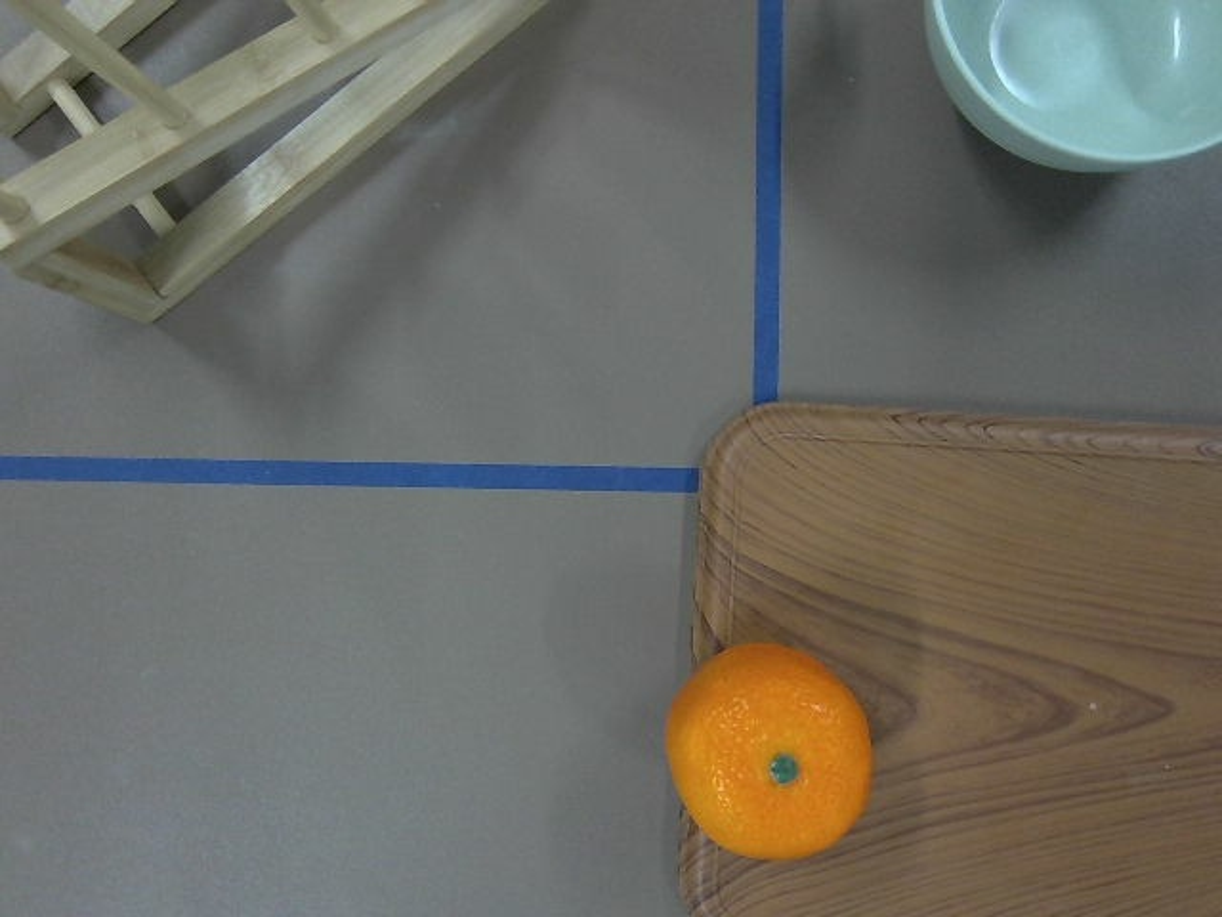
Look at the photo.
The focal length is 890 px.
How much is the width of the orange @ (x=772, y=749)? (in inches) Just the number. 2.6
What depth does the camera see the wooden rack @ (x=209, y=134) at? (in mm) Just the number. 289
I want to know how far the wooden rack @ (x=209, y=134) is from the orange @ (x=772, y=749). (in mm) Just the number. 271
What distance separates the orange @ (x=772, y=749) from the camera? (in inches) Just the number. 11.3
